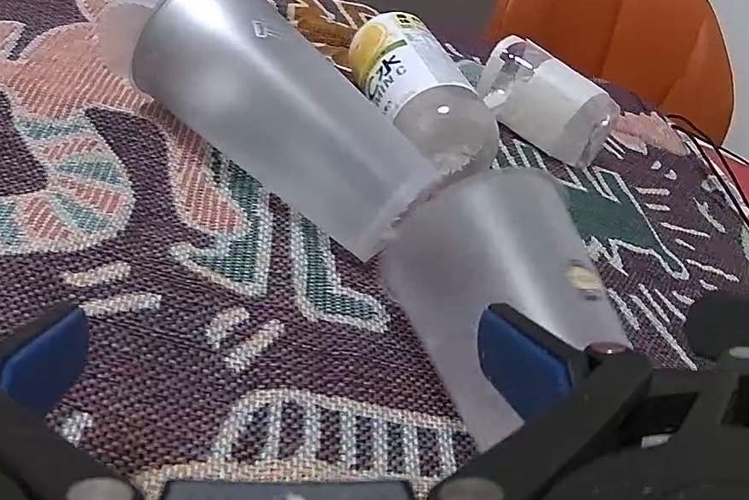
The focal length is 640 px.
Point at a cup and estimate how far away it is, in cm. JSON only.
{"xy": [215, 53], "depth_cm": 29.3}
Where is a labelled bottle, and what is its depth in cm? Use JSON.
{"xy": [404, 72], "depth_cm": 36.0}
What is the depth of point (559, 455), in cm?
6.6
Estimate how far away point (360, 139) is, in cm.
28.2
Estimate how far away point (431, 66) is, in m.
0.357
